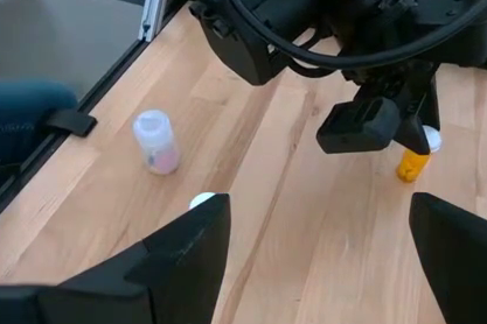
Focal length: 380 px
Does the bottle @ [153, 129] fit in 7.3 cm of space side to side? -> Yes
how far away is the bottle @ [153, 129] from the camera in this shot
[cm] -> 33.0 cm or so.
